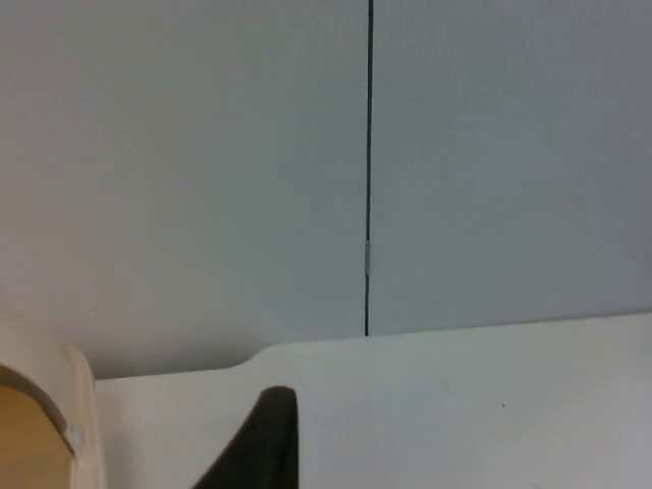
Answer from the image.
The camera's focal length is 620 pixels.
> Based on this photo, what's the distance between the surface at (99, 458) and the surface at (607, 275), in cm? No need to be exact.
57 cm
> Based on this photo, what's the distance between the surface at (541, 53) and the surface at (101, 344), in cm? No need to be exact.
54 cm
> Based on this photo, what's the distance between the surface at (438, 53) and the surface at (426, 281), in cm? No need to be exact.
26 cm
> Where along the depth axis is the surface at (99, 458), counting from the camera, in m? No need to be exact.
0.46 m
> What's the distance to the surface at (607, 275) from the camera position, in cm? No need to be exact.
72 cm
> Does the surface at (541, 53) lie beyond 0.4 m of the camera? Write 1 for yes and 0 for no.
1
